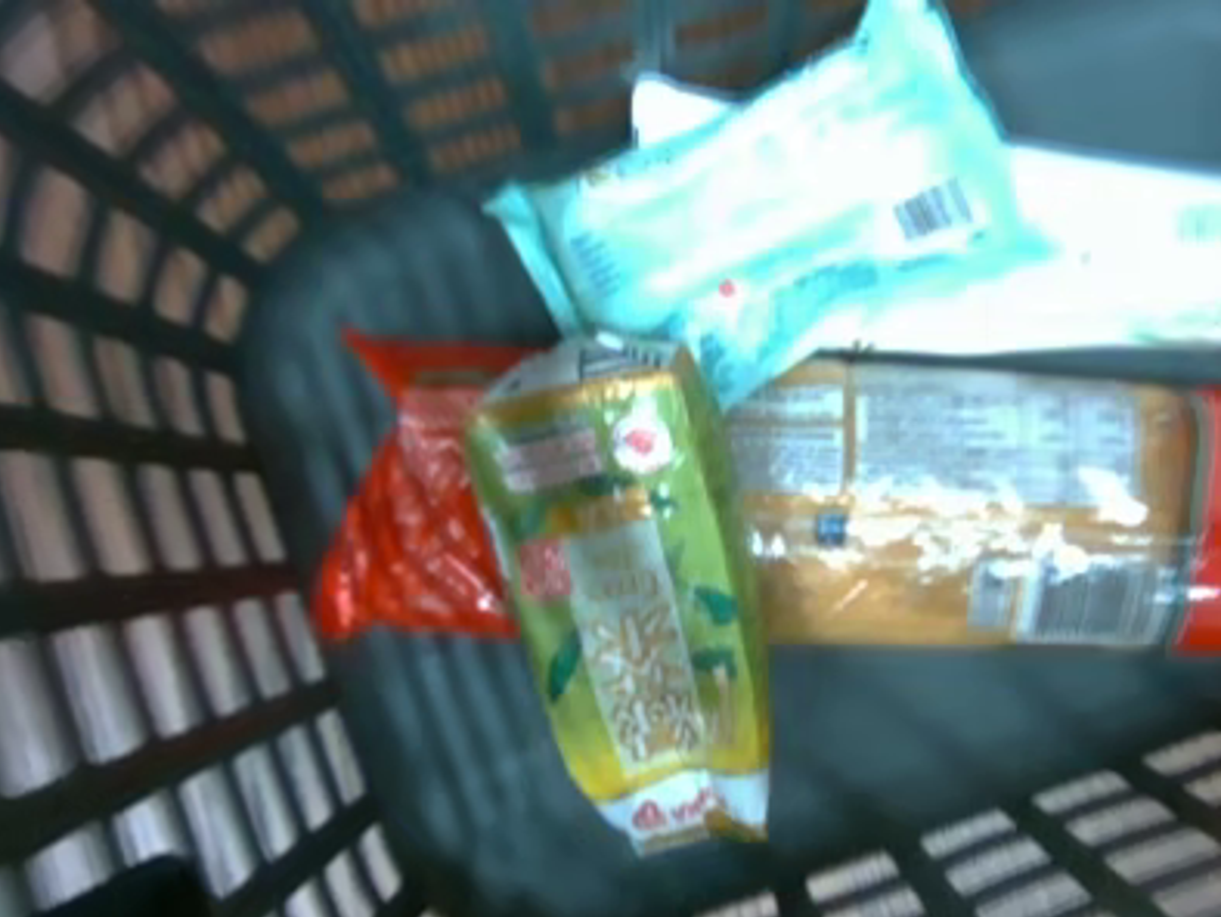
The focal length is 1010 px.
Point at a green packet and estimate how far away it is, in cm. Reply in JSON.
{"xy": [599, 453], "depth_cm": 23.6}
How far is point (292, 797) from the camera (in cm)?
24.8
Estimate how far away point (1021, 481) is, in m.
0.286
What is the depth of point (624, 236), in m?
0.264
